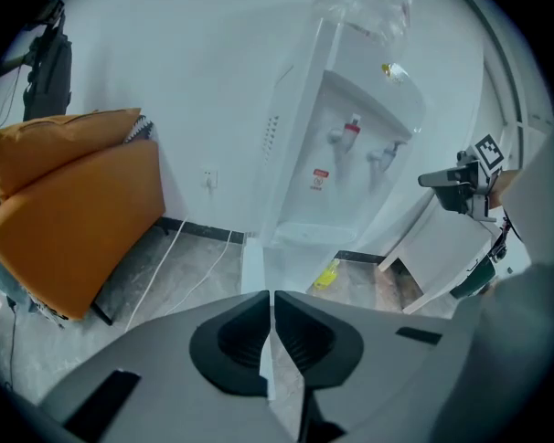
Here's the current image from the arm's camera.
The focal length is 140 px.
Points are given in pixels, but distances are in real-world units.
point-to-point distance the spot at pixel column 184, row 218–the spot at pixel column 188, row 212 - 6.4 centimetres
farther of the spot at pixel column 188, row 212 and the spot at pixel column 229, row 171 - the spot at pixel column 188, row 212
the spot at pixel column 352, row 208 to the spot at pixel column 229, row 171 dist - 49.8 centimetres
distance the spot at pixel column 335, row 289 to the spot at pixel column 239, row 260 - 57.7 centimetres
range to the spot at pixel column 335, row 289 - 72.7 centimetres
measured depth of the spot at pixel column 184, row 218 - 70.6 centimetres
the spot at pixel column 255, row 100 range from camera - 40.8 centimetres
